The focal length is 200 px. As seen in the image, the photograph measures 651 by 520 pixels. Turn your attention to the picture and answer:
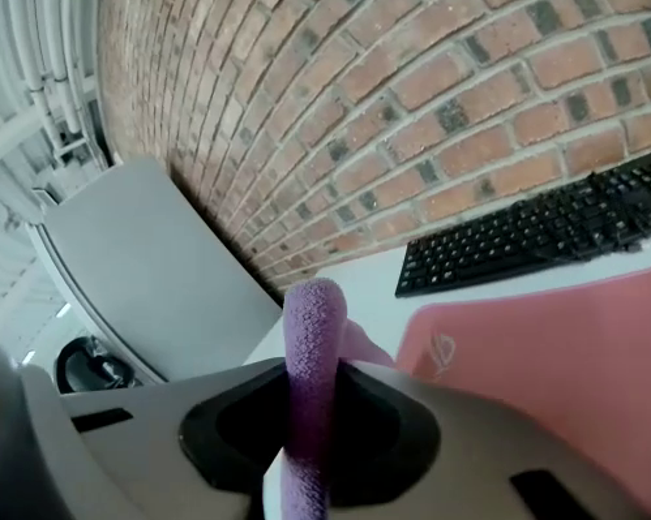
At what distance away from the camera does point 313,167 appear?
38.1 cm

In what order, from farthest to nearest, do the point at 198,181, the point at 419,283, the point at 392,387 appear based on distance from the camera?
the point at 198,181
the point at 419,283
the point at 392,387

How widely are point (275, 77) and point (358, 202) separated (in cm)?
29.1

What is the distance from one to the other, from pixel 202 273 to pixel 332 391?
700mm

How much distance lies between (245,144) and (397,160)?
358mm

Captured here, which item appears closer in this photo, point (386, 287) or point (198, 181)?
point (386, 287)

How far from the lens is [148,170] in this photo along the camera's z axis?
54.2 cm

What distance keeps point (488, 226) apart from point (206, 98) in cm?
65.6

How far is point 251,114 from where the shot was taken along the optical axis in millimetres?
355

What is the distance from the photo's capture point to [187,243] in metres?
0.610

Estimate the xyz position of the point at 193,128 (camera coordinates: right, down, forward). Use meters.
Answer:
(-0.398, -0.404, 0.461)

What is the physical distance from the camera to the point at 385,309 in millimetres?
278

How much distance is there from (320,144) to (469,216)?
0.294 meters

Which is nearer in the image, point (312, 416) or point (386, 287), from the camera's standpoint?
point (312, 416)

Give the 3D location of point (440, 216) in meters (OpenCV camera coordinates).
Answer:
(0.202, -0.075, 0.317)

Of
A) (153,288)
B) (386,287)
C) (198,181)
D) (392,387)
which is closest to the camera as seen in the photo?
(392,387)

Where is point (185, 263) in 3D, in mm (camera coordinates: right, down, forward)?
(-486, 14, 597)

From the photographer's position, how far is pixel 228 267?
698 mm

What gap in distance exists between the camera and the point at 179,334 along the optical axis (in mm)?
532

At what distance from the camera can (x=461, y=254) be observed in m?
0.230

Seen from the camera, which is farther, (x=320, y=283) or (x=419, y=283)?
(x=419, y=283)

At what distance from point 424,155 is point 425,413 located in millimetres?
325

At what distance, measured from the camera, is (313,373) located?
0.084m
